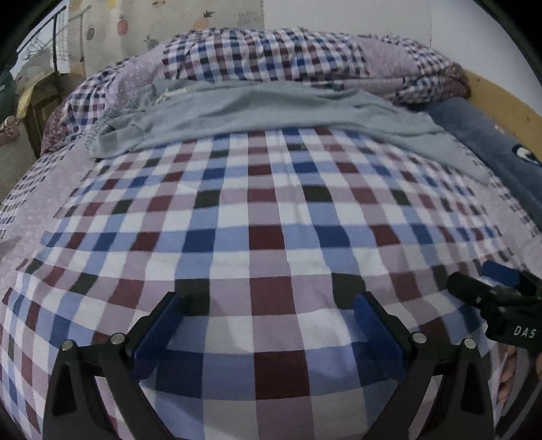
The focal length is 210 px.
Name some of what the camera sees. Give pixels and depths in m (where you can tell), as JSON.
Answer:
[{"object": "checked sheet", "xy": [264, 216], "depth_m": 0.164}, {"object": "wooden headboard", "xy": [502, 101]}, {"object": "bunched checked duvet", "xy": [277, 57], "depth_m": 0.450}, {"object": "fruit-print curtain", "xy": [162, 23]}, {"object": "light grey garment", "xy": [271, 115], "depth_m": 0.292}]

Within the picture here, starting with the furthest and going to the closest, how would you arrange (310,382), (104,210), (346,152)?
(346,152), (104,210), (310,382)

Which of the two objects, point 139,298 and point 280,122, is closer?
point 139,298

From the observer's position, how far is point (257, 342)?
0.327ft

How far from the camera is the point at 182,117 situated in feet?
0.966

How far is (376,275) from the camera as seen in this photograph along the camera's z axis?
0.130 metres

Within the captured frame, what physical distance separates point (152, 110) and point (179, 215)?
0.402 metres

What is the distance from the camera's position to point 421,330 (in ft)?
0.326

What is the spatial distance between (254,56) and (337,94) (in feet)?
0.921

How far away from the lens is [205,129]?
27.5 cm

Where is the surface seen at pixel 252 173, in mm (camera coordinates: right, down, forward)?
(-15, -62, 207)

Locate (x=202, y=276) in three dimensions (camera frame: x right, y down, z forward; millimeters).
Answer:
(-42, 27, 129)

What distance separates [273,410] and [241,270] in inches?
3.42

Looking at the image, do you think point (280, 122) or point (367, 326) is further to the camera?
point (280, 122)

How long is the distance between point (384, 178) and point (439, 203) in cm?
9.0

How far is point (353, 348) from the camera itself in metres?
0.094

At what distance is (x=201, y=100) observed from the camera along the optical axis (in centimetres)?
31.6

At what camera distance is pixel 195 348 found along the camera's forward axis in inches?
3.78
